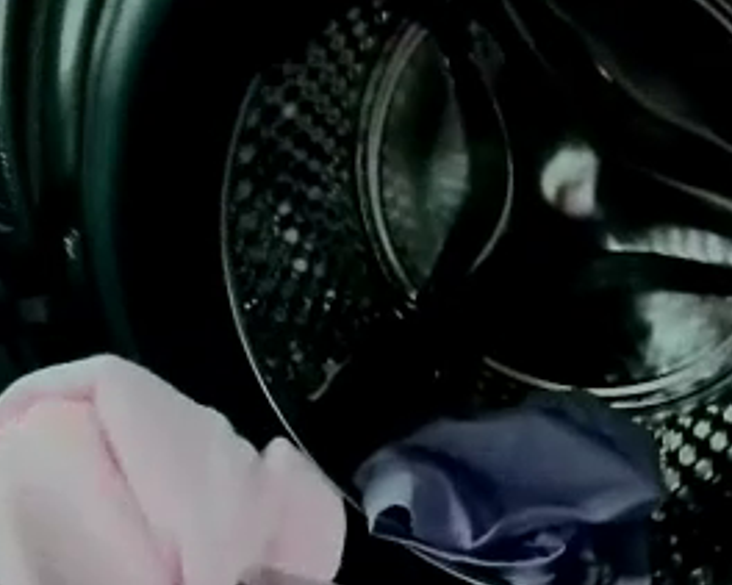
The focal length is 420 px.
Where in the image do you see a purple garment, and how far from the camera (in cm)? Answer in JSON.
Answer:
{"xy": [519, 483], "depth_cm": 27.4}

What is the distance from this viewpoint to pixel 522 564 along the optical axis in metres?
0.256

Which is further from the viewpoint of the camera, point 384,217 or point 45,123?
point 384,217

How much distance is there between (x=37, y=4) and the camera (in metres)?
0.119

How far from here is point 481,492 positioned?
271mm

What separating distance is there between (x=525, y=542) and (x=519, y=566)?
0.64 inches

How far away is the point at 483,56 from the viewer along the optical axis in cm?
46.2

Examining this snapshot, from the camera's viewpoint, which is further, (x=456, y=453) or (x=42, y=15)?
(x=456, y=453)

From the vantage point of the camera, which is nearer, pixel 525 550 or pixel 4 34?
pixel 4 34

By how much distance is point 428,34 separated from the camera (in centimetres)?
48.0

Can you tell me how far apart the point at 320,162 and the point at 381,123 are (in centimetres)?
11.5

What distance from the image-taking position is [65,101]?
0.478ft

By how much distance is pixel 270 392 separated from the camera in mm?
295

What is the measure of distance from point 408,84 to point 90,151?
0.452 metres

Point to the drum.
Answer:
(591, 184)

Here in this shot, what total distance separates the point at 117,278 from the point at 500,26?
468 millimetres

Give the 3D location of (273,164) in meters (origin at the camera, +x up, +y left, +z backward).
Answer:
(0.129, 0.085, -0.415)

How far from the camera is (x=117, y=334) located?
0.198 m

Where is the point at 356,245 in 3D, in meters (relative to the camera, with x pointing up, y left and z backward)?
(0.063, 0.012, -0.588)
